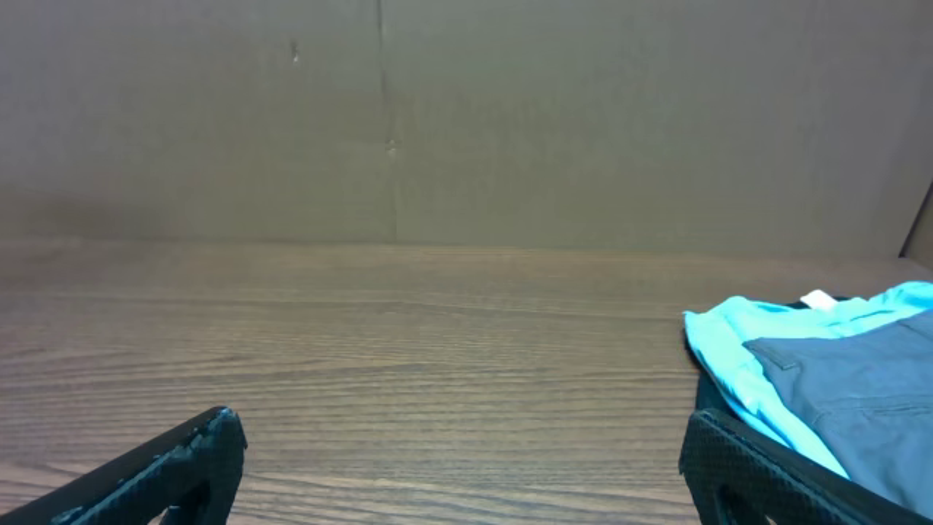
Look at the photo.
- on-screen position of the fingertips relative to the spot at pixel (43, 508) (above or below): Above
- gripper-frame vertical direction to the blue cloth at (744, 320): Down
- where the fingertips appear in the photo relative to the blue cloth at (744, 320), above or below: Below
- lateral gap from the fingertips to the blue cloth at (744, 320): Right 26 centimeters
